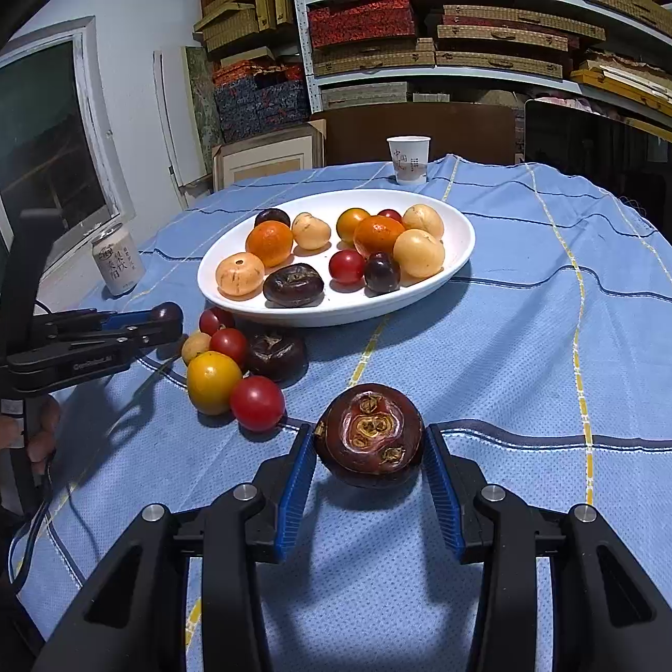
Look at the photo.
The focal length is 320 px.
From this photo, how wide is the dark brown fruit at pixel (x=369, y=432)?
1.6 in
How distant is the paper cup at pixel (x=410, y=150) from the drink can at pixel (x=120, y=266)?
18.5 in
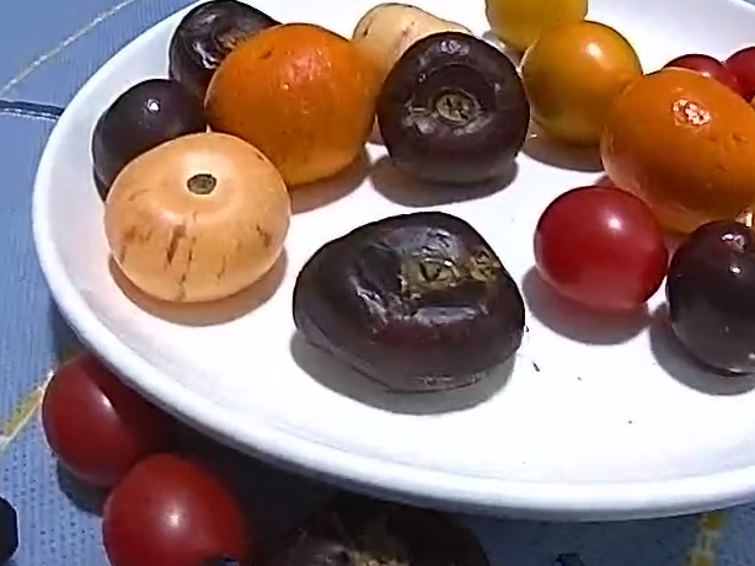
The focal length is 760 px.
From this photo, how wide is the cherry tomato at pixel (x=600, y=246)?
1.2 in
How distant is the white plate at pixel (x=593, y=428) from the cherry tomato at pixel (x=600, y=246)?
1.5 in
